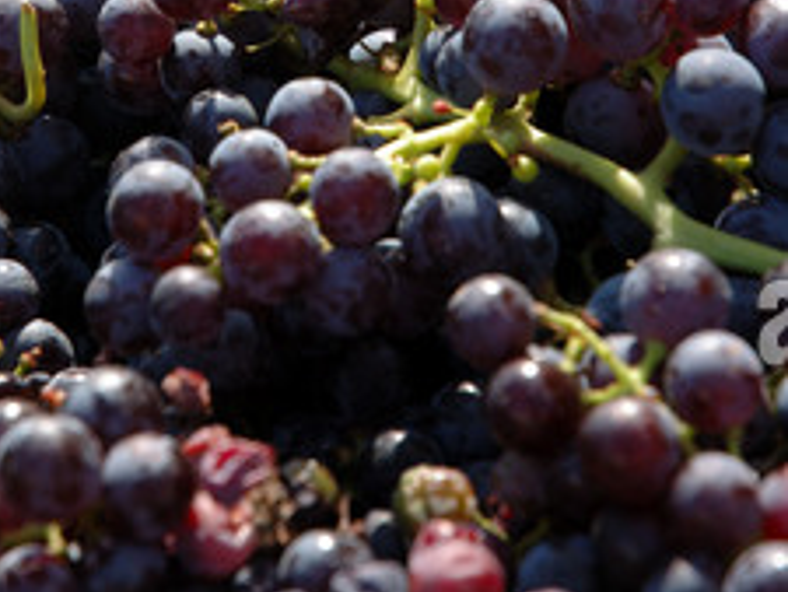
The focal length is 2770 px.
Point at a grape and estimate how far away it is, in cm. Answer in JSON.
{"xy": [632, 450], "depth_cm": 34.6}
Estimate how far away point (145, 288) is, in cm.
38.1
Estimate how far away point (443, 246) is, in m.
0.378
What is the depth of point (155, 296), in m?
0.374
